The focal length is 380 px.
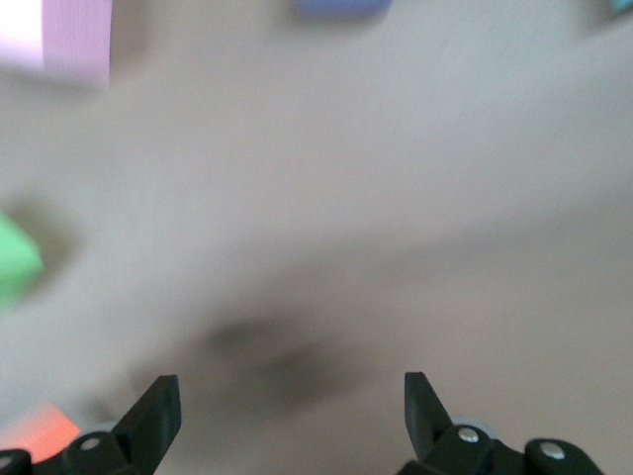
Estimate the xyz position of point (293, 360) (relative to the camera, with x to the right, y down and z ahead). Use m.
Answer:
(-0.020, 0.095, 0.300)

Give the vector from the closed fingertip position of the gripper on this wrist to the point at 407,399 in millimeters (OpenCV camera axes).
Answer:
(44, 1, -20)

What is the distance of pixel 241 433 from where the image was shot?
317 mm

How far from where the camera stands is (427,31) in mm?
249

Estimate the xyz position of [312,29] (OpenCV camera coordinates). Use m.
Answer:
(-0.005, -0.142, 0.258)

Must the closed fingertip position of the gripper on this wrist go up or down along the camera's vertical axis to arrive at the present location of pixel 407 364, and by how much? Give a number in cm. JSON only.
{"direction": "down", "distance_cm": 3.5}

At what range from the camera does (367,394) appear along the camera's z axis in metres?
0.297

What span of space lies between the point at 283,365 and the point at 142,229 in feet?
0.504

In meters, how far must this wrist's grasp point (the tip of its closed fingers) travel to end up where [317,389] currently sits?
0.150

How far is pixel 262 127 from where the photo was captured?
0.896 ft

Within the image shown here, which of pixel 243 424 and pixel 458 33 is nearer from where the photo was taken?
pixel 458 33

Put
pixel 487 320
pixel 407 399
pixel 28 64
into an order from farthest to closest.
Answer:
pixel 487 320 → pixel 28 64 → pixel 407 399

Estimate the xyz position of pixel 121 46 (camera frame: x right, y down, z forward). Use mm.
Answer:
(-144, -141, 276)

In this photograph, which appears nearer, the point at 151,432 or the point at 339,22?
the point at 151,432

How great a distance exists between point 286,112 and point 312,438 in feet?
0.838

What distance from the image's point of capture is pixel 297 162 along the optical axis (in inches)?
10.79

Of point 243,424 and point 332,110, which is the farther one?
point 243,424

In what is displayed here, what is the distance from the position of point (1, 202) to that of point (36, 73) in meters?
0.108

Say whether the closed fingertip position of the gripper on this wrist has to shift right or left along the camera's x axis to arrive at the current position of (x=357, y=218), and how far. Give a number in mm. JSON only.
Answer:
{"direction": "right", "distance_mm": 39}

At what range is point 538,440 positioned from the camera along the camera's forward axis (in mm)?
101

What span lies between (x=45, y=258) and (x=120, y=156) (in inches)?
4.39

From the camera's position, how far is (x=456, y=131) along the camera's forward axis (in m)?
0.257

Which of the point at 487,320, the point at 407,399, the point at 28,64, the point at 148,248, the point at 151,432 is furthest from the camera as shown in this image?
the point at 148,248

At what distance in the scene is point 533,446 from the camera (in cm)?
9.8

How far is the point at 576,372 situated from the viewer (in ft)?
0.899

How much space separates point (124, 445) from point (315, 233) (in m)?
0.190

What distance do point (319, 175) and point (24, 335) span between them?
29.2cm
